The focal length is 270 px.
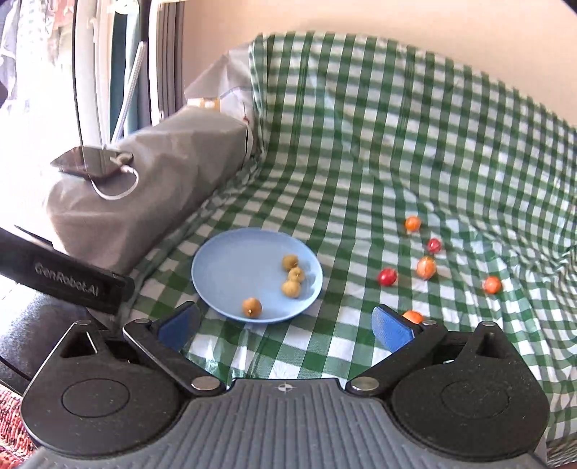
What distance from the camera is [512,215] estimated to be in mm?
604

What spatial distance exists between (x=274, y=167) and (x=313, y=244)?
318 mm

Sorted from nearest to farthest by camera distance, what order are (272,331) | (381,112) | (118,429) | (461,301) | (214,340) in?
(118,429) → (214,340) → (272,331) → (461,301) → (381,112)

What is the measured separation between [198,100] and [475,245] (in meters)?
0.85

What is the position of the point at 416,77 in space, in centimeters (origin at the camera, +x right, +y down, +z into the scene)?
(35.5, -45.0, 57.8)

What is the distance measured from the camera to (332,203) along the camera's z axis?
2.078ft

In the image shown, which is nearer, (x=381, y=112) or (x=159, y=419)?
(x=159, y=419)

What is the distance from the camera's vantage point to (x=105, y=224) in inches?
11.73

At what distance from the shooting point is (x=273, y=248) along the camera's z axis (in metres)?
0.47

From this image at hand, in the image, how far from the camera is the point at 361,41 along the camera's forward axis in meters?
0.59

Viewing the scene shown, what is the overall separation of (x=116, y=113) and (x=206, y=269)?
828 millimetres

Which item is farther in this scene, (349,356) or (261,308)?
(261,308)

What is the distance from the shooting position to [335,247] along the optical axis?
50.8cm

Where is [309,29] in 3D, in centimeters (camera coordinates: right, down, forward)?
(7.7, -73.0, 71.4)

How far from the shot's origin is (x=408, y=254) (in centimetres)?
51.2

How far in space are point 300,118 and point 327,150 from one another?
0.12 m

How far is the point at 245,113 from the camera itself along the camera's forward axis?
0.66 m

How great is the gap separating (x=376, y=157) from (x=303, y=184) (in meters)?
0.21

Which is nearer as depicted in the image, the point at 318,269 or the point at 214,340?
the point at 214,340

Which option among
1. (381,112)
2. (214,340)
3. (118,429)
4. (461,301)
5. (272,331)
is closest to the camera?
(118,429)

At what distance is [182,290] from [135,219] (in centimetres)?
12.5

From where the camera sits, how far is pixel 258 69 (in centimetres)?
65.9

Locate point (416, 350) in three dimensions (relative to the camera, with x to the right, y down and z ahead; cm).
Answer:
(3.9, 3.3, 7.0)
